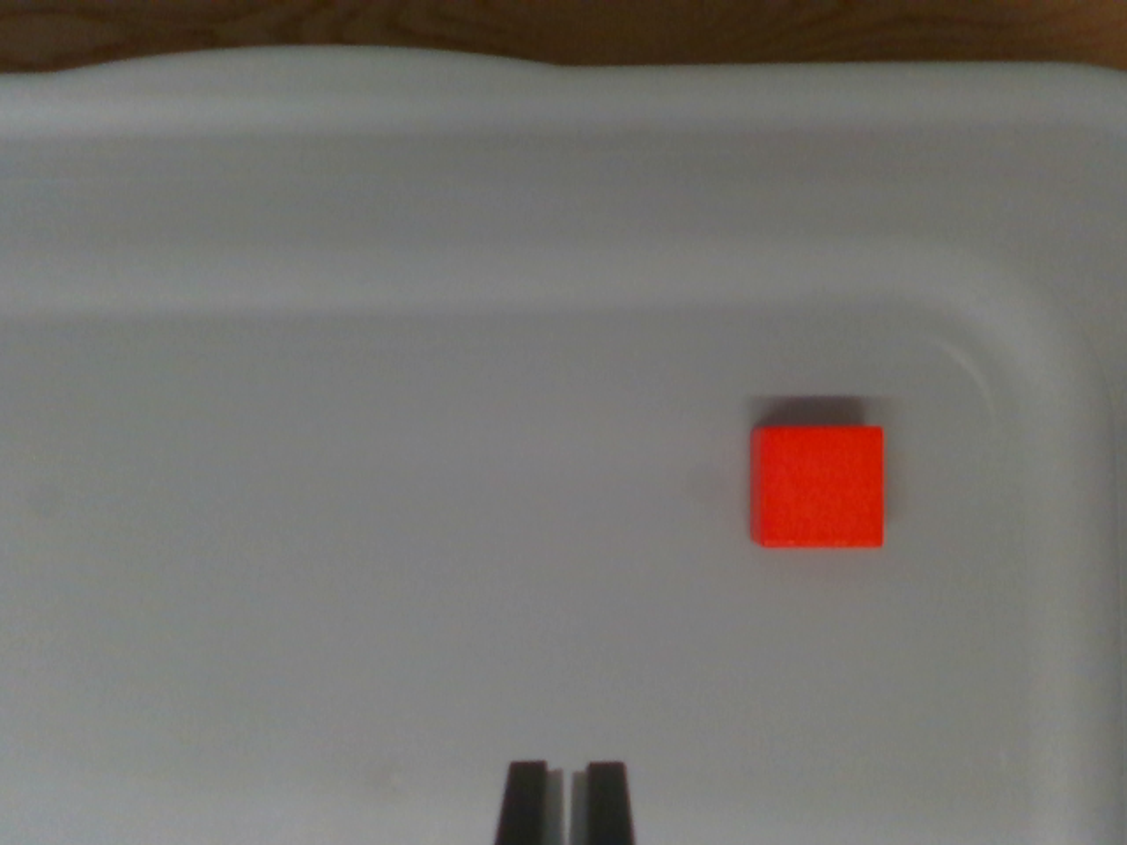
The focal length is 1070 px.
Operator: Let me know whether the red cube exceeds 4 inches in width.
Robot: No
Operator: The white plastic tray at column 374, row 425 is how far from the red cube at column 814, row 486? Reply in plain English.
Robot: Estimated: 6.6 inches.
